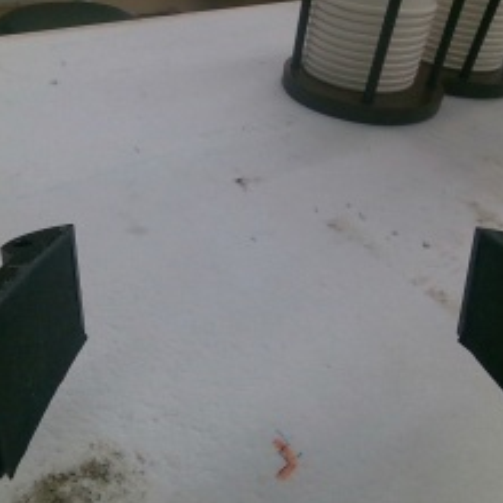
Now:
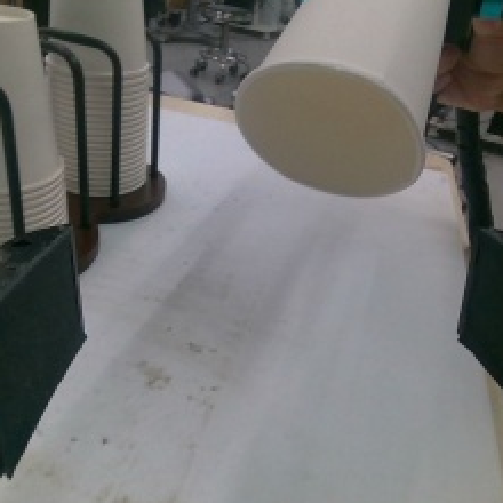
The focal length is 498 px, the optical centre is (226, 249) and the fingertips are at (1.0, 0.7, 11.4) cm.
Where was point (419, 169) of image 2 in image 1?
out of view
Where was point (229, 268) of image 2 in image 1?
out of view
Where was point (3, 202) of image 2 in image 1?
[376, 22]
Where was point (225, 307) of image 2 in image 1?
out of view
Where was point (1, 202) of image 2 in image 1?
[374, 21]
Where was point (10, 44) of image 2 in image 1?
out of view
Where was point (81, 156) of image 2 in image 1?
[450, 21]
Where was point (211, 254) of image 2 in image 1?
out of view
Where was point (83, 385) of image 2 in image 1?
[410, 201]
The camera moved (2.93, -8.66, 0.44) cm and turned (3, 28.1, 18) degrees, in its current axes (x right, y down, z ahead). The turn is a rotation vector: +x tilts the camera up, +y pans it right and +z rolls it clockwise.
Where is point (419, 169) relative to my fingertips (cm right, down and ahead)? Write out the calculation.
Match in image 1: out of view, so can't triangulate
Depth by eye ≈ 18.6 cm
Right of the camera = (x - centre x) · depth / focal length = (419 - 226) · 18.6 / 498 = 7.2 cm
Down from the camera = (y - centre y) · depth / focal length = (169 - 249) · 18.6 / 498 = -3.0 cm
Offset = (right, down, depth) - fingertips = (7.2, -3.0, 18.6) - (1.0, 0.7, 11.4) = (6.2, -3.7, 7.2) cm
If I closed now, would that point be between the fingertips? no
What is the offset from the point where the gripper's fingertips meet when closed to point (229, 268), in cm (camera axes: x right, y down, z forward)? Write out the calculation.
Match in image 1: out of view, so can't triangulate
Depth by eye ≈ 35.1 cm
Right of the camera = (x - centre x) · depth / focal length = (229 - 226) · 35.1 / 498 = 0.2 cm
Down from the camera = (y - centre y) · depth / focal length = (268 - 249) · 35.1 / 498 = 1.3 cm
Offset = (right, down, depth) - fingertips = (0.2, 1.3, 35.1) - (1.0, 0.7, 11.4) = (-0.8, 0.6, 23.7) cm
If I closed now, would that point be between the fingertips? no
